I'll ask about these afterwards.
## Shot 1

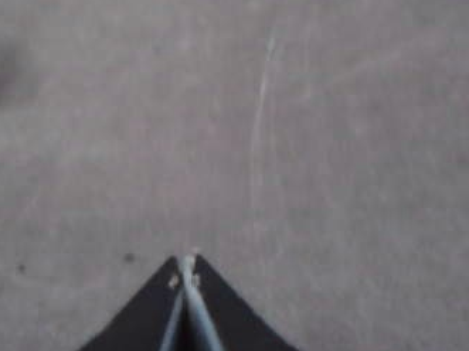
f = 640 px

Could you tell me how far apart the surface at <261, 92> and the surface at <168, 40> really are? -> 12.3 centimeters
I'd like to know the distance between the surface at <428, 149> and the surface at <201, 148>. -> 12.9 centimeters
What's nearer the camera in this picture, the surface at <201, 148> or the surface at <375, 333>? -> the surface at <375, 333>
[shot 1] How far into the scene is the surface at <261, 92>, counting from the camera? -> 43.6 centimeters
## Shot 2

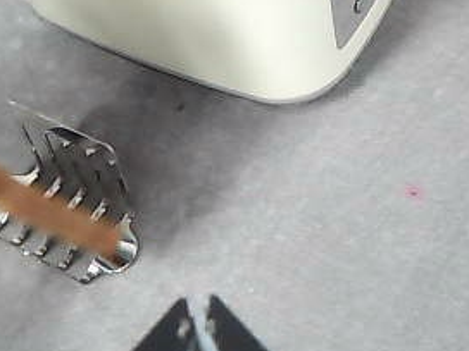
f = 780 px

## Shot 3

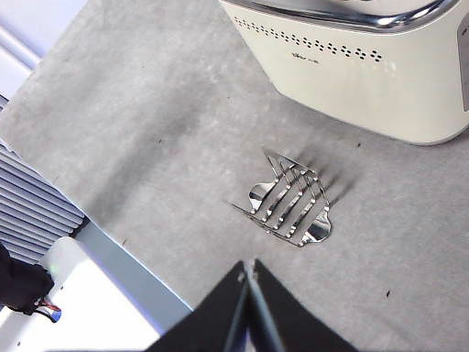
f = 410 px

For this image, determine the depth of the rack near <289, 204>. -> 46.0 centimeters
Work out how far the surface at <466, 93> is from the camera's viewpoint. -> 34.6 centimeters
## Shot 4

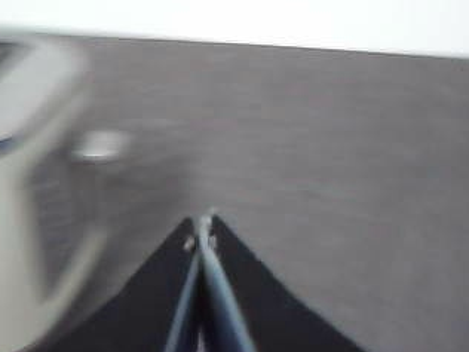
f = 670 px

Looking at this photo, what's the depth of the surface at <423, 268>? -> 52.7 centimeters
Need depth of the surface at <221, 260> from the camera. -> 11.1 centimeters
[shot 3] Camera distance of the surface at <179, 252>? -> 50.8 centimeters
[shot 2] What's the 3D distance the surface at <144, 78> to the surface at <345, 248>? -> 18.2 centimeters
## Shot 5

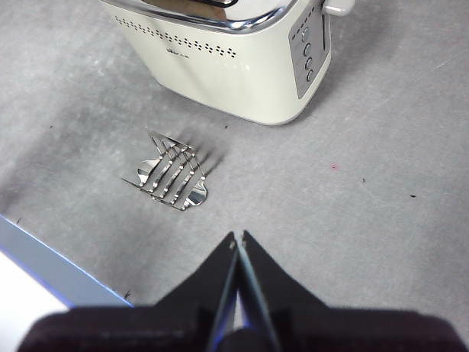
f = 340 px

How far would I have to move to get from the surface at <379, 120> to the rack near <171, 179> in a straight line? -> 27.6 centimeters
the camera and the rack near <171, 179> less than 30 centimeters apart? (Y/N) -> N
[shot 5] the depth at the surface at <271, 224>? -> 40.4 centimeters
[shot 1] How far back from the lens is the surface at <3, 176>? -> 37.2 centimeters
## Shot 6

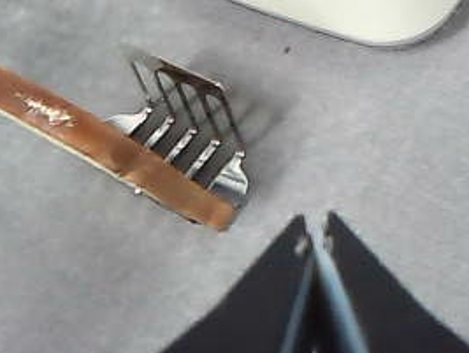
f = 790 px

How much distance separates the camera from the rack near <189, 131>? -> 49.9 centimeters
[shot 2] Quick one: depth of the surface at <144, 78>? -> 51.7 centimeters
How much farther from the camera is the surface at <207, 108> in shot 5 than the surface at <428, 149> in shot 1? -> 12.7 centimeters
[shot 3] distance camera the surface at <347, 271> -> 39.5 centimeters
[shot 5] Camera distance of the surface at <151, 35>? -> 38.0 centimeters
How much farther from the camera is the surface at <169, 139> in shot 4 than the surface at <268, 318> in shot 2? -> 24.7 centimeters
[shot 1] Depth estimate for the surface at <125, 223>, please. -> 33.2 centimeters
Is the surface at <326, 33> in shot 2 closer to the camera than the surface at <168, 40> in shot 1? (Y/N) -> Y
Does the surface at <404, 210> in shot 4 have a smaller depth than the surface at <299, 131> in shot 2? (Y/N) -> N
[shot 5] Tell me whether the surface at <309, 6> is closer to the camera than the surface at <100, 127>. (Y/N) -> Y
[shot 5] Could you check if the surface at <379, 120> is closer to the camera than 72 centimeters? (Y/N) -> Y
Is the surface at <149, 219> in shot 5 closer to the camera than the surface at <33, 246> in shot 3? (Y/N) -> Y
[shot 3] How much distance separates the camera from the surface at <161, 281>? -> 50.2 centimeters
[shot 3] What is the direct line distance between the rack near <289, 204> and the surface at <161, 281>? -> 18.3 centimeters
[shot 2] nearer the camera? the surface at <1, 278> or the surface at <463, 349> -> the surface at <463, 349>
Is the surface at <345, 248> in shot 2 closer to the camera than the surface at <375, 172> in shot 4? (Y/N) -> Y
